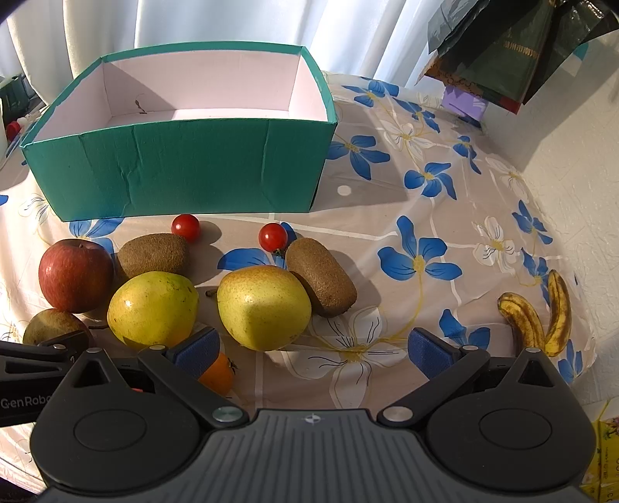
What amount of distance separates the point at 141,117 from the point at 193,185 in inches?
8.77

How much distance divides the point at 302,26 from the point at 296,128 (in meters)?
0.41

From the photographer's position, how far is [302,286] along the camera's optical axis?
202 mm

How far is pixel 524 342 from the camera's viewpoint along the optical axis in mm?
244

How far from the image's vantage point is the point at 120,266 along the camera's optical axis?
18.9cm

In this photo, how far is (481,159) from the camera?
0.46 m

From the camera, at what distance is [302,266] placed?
22.0 cm

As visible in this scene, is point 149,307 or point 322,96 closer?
point 149,307

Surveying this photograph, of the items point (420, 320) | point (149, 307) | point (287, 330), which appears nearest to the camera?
point (149, 307)

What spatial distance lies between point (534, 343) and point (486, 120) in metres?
0.55

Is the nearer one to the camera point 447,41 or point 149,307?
point 149,307

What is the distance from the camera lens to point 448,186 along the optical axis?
364 mm

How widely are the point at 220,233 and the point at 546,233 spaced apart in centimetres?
53.4

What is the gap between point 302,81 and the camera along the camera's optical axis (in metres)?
0.31

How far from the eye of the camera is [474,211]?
0.36 metres

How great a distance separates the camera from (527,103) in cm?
40.6

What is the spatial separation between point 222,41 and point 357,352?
0.38m

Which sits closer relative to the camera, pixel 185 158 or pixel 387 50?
pixel 185 158

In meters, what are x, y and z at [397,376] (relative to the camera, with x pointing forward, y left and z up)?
(0.222, -0.071, -0.097)

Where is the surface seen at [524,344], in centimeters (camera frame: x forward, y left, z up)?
(24.3, -23.1, -9.2)

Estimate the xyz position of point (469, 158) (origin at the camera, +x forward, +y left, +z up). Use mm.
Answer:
(424, -271, 177)

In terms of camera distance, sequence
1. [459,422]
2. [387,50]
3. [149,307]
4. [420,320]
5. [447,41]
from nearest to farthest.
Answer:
1. [459,422]
2. [149,307]
3. [420,320]
4. [447,41]
5. [387,50]

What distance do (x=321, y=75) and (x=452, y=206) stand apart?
239 millimetres
